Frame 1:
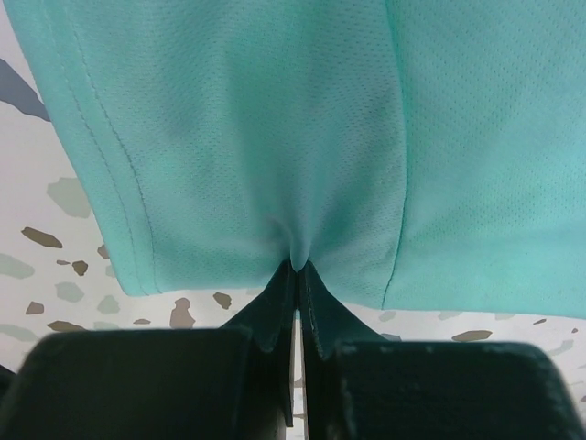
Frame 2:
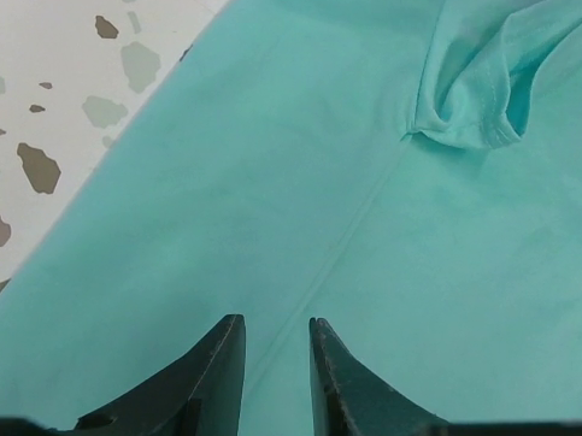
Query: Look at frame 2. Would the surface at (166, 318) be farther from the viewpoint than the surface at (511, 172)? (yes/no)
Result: No
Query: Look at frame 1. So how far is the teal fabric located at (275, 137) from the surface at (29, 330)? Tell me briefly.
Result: Estimated: 6.7 in.
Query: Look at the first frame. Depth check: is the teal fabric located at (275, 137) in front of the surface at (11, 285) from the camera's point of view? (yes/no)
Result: Yes
